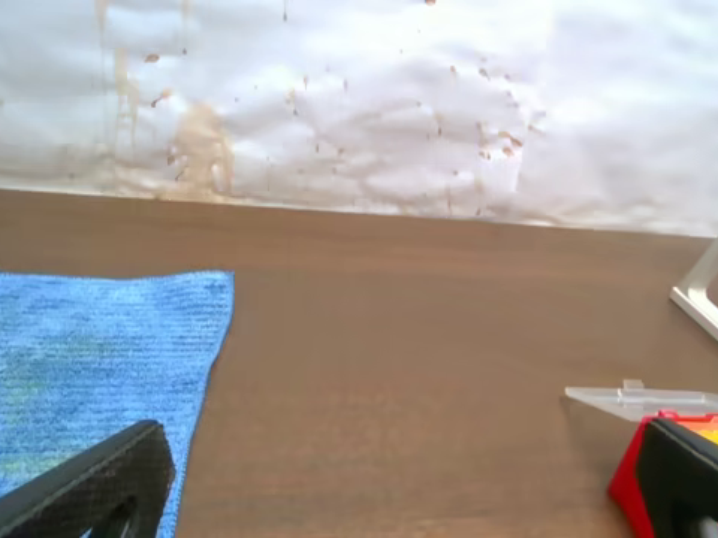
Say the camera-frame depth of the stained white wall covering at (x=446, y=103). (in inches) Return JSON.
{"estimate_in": 22.2}
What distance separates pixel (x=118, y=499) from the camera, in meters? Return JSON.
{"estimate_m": 0.087}
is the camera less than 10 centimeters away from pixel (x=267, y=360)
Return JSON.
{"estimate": false}
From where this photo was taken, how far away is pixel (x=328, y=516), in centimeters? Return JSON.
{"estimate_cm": 25.9}
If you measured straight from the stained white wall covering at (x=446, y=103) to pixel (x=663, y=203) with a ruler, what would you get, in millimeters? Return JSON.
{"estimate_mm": 347}
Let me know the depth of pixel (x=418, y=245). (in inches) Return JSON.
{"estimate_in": 21.7}
